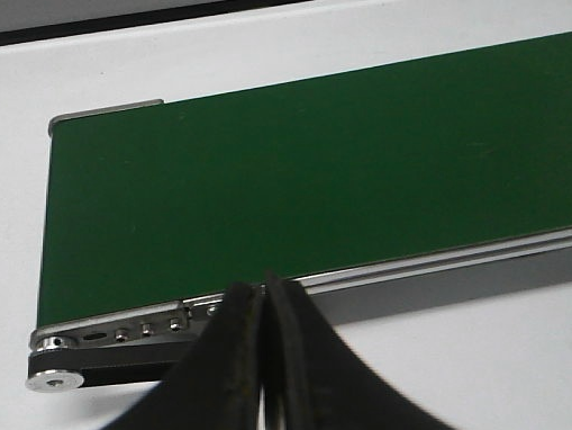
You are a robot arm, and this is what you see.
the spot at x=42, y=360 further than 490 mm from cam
No.
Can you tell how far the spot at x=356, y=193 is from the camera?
Around 328 mm.
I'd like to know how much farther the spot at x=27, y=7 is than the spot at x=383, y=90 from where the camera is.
About 128 mm further away.
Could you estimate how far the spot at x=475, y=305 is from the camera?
About 360 mm.
